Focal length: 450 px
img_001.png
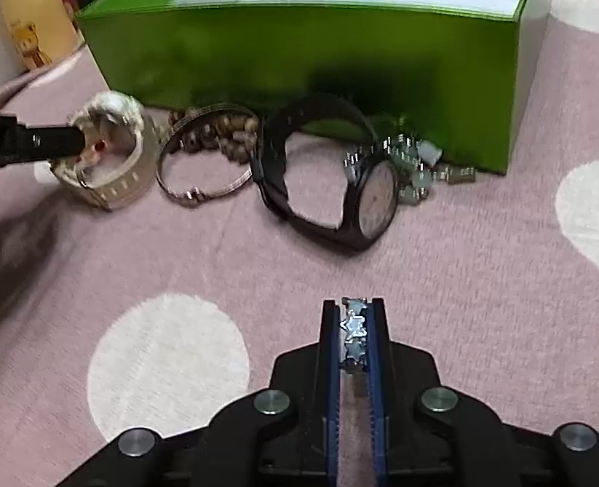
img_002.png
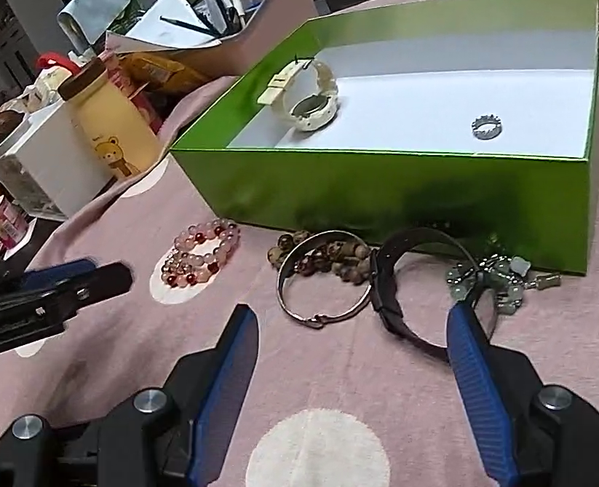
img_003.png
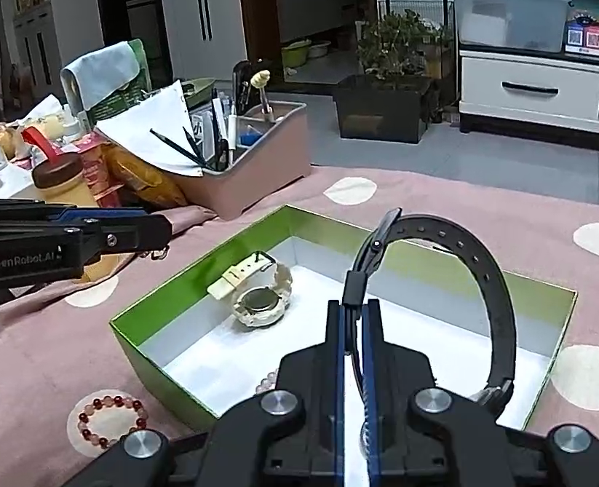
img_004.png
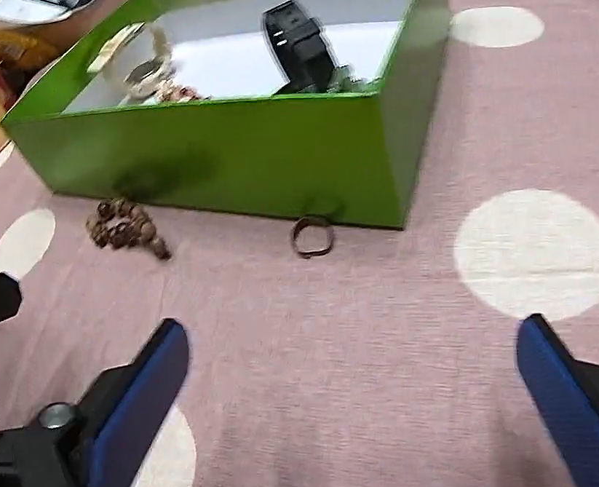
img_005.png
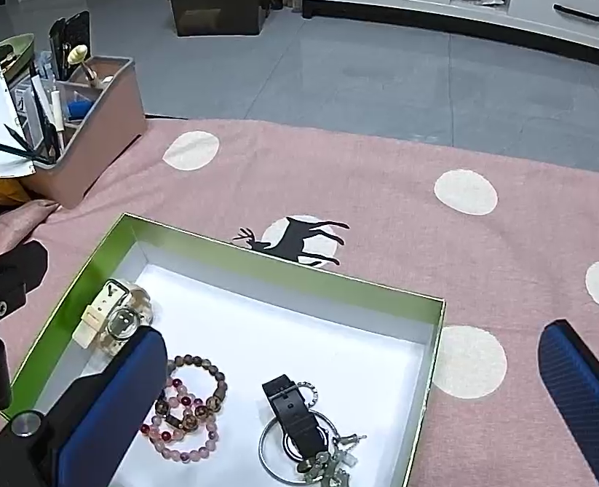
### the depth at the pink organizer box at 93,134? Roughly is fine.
about 47cm

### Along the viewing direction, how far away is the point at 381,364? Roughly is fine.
about 35cm

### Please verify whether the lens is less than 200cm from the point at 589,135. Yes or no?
yes

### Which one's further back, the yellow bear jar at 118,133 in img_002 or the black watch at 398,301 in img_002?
the yellow bear jar

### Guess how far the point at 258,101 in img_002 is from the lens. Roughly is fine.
about 36cm

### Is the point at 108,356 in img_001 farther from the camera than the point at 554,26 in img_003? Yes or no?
no

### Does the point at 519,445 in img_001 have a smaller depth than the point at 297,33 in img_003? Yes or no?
yes

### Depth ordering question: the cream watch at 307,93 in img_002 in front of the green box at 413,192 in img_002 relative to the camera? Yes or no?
no

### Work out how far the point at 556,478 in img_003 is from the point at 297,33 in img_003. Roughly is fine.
about 352cm

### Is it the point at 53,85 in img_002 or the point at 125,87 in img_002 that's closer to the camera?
the point at 125,87 in img_002

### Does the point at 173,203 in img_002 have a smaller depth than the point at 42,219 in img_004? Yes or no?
no

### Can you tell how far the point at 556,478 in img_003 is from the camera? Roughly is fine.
about 6cm

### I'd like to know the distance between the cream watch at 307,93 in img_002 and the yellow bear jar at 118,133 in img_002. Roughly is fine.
about 22cm

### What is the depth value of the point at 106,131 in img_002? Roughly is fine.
about 46cm

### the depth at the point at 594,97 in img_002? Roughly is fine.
about 16cm

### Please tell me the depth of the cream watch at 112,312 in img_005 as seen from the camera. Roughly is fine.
about 33cm

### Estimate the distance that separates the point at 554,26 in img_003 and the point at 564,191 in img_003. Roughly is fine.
about 65cm

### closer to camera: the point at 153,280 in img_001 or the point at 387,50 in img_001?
the point at 387,50 in img_001

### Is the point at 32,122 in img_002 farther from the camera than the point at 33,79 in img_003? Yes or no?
no

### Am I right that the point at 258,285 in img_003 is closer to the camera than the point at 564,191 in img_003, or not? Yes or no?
yes

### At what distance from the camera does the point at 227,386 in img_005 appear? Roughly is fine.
about 35cm

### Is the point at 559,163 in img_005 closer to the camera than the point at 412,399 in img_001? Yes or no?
no

